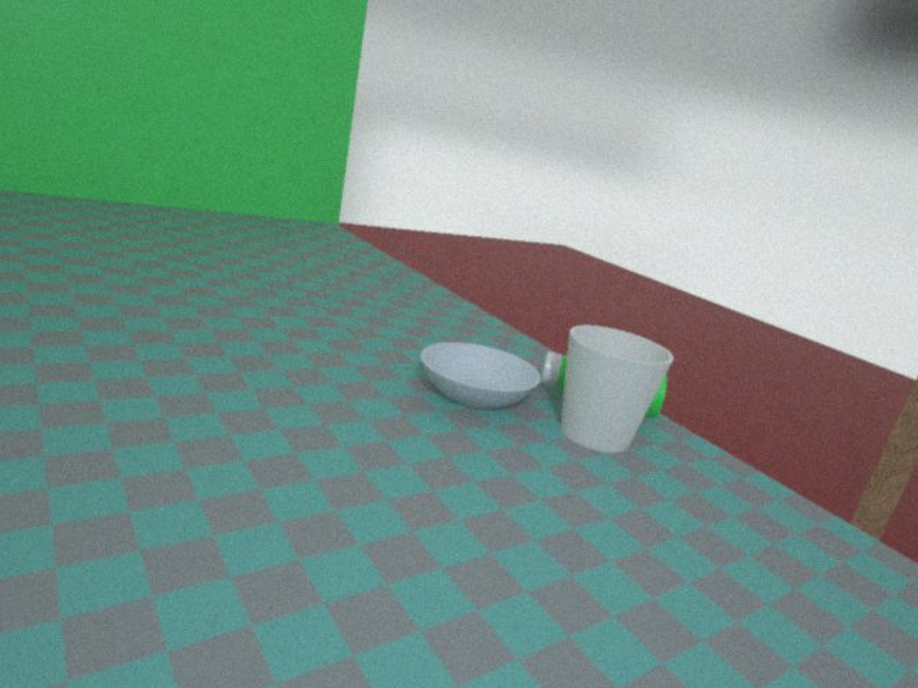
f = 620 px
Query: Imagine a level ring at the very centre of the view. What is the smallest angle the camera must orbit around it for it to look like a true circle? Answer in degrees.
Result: Approx. 71 degrees
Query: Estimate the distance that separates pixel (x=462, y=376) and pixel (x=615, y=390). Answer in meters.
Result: Approx. 0.151 m
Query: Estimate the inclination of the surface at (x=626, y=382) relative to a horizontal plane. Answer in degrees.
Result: Approx. 81 degrees
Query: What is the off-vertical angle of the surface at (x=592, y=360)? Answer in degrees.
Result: Approx. 9 degrees
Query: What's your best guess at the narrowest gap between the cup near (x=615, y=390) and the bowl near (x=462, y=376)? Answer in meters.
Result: Approx. 0.022 m
